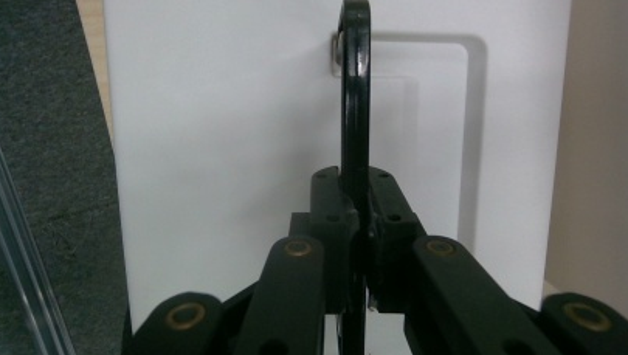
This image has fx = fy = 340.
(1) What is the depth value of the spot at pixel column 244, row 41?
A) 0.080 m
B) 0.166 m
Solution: B
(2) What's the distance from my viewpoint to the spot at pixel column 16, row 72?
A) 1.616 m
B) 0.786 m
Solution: B
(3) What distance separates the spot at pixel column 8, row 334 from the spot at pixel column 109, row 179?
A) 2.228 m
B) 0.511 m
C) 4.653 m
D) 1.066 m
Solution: B
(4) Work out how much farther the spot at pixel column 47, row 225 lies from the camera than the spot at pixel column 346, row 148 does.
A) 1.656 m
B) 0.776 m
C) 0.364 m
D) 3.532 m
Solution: B
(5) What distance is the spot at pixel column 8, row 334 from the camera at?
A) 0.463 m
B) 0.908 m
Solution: B
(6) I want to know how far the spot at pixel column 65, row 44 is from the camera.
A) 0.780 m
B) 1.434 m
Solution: A
